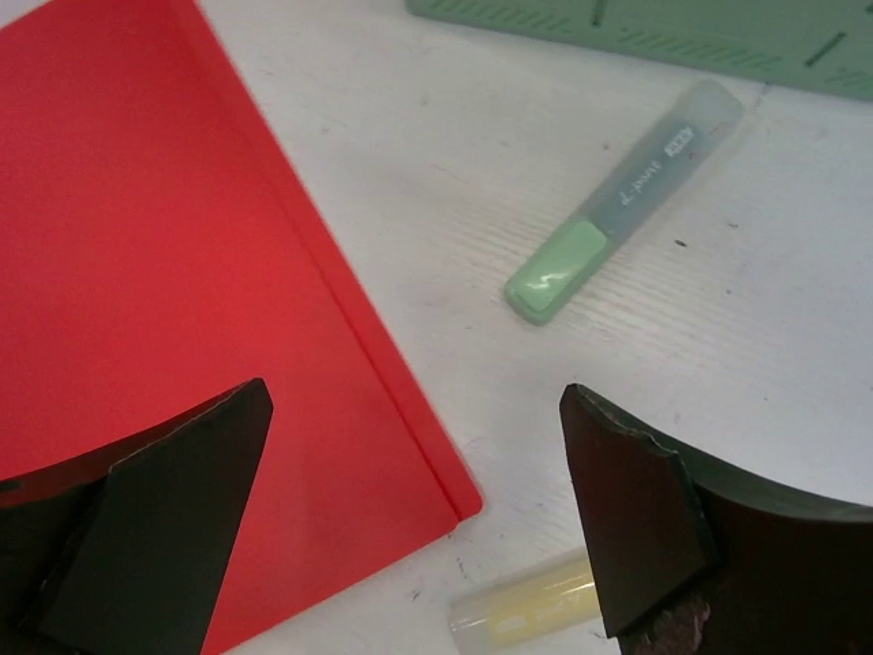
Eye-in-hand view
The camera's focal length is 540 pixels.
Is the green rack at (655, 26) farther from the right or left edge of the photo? left
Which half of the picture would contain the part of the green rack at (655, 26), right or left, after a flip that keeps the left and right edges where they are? right
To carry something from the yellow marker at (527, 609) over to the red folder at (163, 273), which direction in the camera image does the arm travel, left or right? left
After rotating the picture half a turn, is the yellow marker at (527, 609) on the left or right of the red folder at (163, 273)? left
